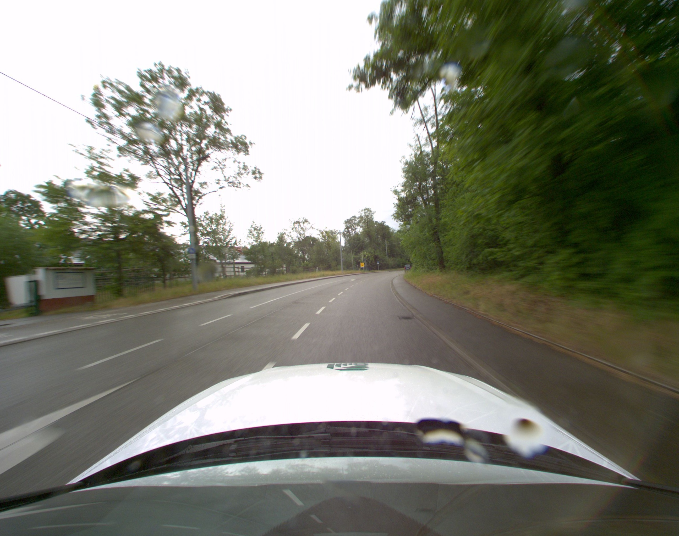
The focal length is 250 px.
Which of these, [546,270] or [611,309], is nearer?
[611,309]

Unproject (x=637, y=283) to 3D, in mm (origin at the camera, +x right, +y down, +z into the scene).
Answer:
(4358, 255, 3780)

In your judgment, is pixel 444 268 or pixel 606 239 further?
pixel 444 268

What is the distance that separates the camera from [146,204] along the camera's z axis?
13.3 m

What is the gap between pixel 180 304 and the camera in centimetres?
1125

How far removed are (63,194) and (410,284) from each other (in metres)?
18.9

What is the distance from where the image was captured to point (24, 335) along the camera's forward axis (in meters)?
6.11

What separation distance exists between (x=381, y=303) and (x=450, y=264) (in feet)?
18.6

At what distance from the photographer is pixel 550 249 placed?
5.59 metres

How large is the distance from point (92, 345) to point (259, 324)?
10.7 ft

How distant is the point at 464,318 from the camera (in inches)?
251

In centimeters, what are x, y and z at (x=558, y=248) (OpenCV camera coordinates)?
(449, -37, 532)

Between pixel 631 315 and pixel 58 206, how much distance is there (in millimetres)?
19568

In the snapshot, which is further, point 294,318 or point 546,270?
point 294,318

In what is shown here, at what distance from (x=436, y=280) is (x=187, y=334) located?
36.3ft

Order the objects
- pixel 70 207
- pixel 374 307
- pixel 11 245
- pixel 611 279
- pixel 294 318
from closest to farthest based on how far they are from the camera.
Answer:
pixel 611 279 → pixel 294 318 → pixel 374 307 → pixel 70 207 → pixel 11 245

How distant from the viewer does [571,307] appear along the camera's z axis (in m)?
4.48

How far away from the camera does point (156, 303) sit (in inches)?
465

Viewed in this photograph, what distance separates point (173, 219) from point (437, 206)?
15818 millimetres

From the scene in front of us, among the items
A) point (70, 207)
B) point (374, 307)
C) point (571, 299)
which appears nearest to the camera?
point (571, 299)

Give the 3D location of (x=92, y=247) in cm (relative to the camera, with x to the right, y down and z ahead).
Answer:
(-1359, -102, 1372)

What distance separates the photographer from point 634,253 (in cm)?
359

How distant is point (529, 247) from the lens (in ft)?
26.2
